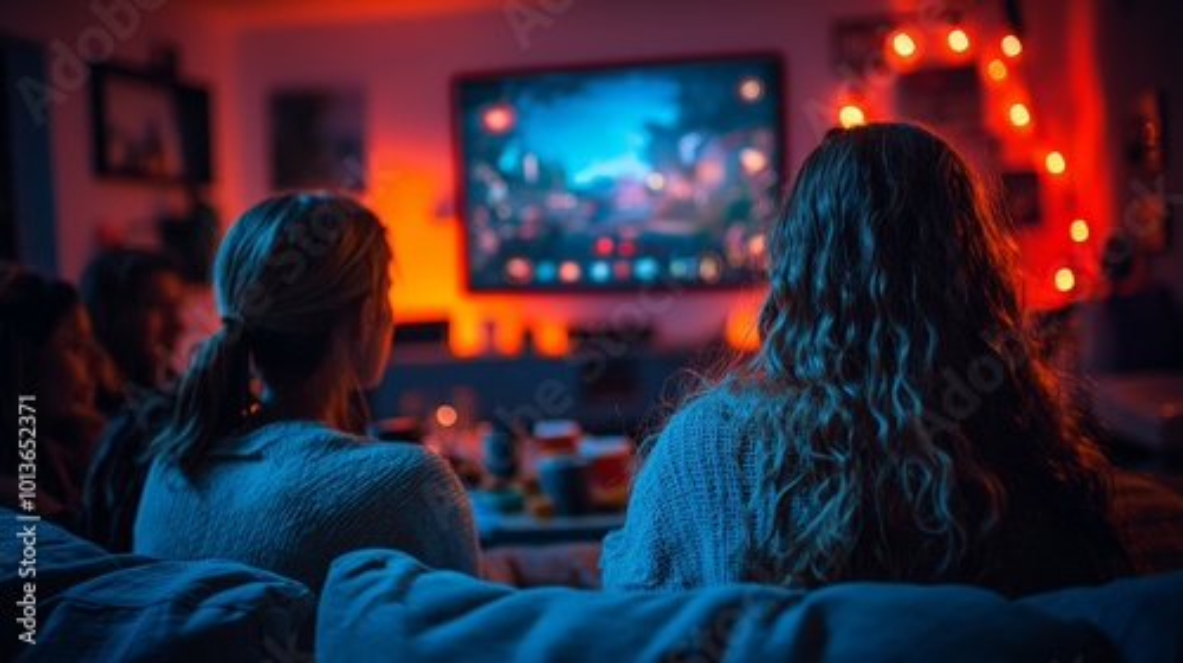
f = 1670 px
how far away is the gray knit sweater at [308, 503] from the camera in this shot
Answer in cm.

That's 231.6 cm.

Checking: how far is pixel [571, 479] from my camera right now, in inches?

Somewhere near 121.8 in.

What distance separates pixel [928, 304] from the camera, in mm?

Maybe 2142 mm.

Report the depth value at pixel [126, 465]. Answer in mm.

About 2648 mm.

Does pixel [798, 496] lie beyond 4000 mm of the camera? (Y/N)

N.

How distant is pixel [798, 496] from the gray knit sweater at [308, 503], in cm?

Approximately 68.4 cm.

